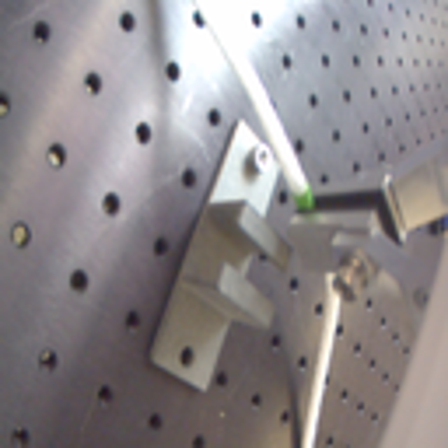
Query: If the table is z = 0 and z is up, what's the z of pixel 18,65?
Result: 0 cm
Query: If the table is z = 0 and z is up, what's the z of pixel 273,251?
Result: 3 cm
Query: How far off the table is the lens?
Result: 13 cm
